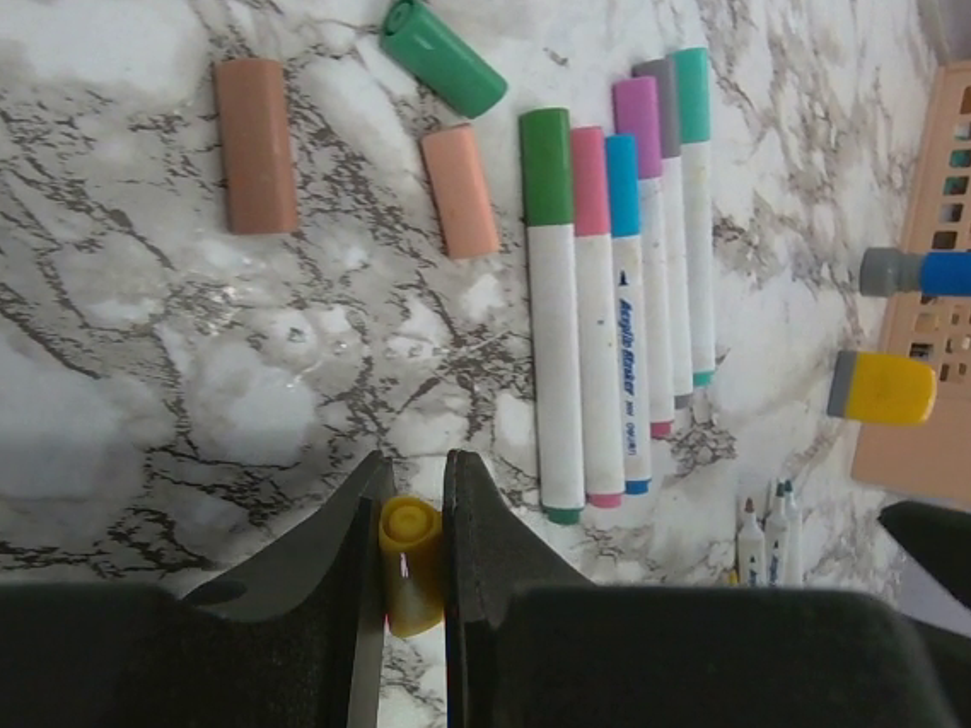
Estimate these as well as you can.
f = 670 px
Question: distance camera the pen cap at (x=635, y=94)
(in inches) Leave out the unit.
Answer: 8.0

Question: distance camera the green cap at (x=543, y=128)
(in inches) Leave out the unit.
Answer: 6.9

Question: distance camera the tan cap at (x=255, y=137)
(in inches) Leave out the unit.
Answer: 4.7

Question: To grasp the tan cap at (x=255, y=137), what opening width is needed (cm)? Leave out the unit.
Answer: 1.2

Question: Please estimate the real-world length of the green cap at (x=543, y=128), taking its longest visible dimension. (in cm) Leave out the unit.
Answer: 2.9

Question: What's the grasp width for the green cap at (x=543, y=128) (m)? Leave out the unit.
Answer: 0.013

